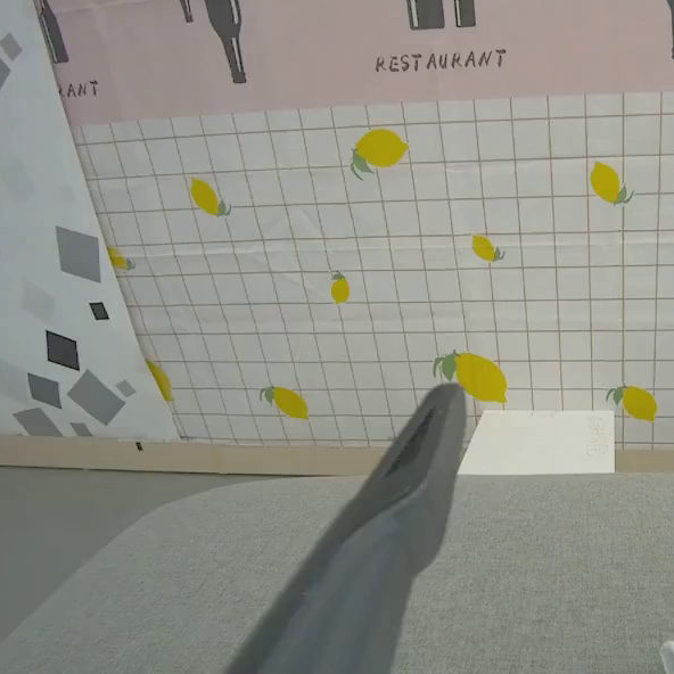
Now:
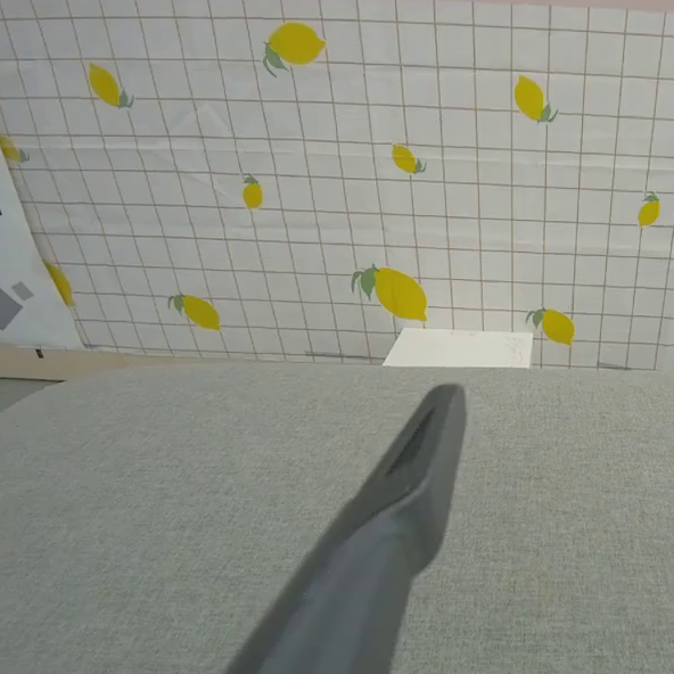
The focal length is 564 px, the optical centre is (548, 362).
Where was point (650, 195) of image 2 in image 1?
out of view
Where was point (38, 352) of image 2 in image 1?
[137, 445]
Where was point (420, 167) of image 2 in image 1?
[499, 255]
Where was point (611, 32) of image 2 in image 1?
out of view
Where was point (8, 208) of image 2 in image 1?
[115, 313]
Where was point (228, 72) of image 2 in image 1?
[317, 178]
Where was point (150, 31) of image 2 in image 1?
[247, 146]
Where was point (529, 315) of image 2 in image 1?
[610, 393]
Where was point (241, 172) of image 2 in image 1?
[330, 269]
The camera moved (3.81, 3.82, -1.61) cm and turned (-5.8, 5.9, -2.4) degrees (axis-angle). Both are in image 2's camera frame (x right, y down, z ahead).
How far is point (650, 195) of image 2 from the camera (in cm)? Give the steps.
Match in image 1: out of view, so can't triangulate
Depth by eye ≈ 84.7 cm
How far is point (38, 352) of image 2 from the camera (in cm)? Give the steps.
Match in image 1: (137, 445)
Lens distortion: too large to triangulate
Depth by eye ≈ 100.9 cm
